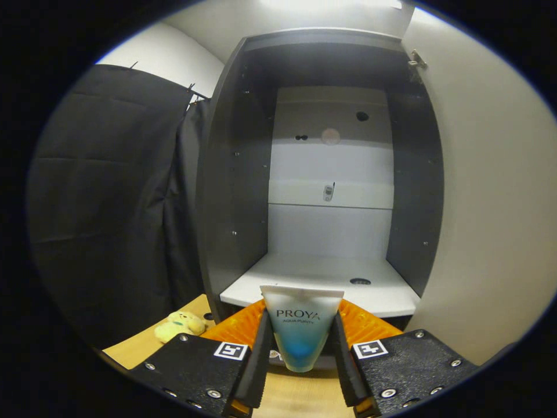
estimated depth of the spot at 395,299: 24 cm
sensor-to-spot at 361,137 distance: 45 cm
the shelf at 328,278 distance from lens: 35 cm
the spot at 323,170 to the shelf at 328,278 dist: 31 cm
